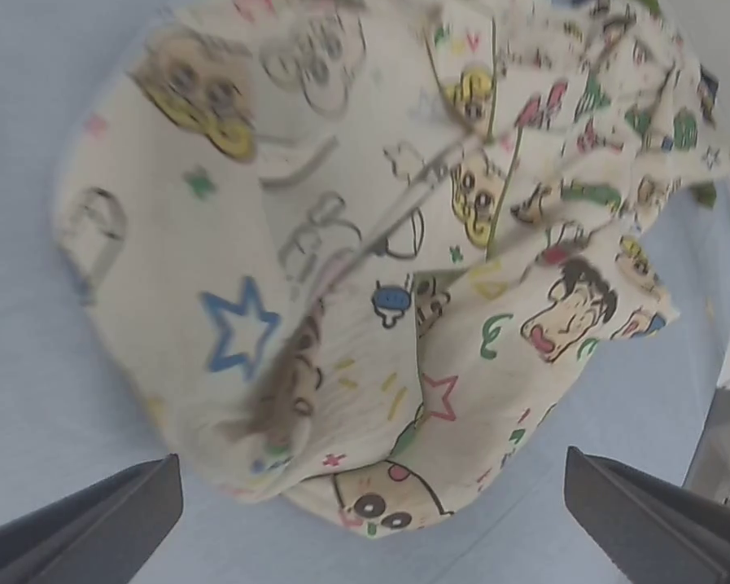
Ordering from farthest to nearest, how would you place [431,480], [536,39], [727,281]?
[727,281] > [536,39] > [431,480]

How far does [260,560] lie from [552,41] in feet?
1.183

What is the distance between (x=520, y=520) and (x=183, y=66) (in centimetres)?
25.2

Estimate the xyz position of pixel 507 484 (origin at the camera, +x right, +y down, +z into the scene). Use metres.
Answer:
(0.072, 0.100, 0.203)

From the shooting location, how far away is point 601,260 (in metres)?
0.212

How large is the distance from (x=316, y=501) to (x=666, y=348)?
0.355 meters

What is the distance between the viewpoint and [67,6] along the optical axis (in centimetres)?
12.4

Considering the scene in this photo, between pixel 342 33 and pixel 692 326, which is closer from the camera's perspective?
pixel 342 33

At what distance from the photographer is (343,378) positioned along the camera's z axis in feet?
0.505

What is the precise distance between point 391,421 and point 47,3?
214 mm

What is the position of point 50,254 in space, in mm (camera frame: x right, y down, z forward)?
(-100, -10, 116)

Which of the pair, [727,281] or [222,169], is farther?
[727,281]

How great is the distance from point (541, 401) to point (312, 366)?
0.100m

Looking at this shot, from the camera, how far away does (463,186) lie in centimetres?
20.4

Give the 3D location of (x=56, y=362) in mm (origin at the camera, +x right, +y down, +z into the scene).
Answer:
(-95, 23, 113)

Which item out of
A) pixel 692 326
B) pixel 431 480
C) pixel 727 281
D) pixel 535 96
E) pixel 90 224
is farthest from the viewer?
pixel 727 281

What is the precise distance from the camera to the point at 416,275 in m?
0.181

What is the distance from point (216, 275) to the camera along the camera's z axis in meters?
0.112

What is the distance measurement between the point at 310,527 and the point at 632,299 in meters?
0.199

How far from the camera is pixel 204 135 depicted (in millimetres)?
117

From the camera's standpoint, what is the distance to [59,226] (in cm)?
10.9

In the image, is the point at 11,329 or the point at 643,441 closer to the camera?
the point at 11,329

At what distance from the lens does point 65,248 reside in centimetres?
11.0
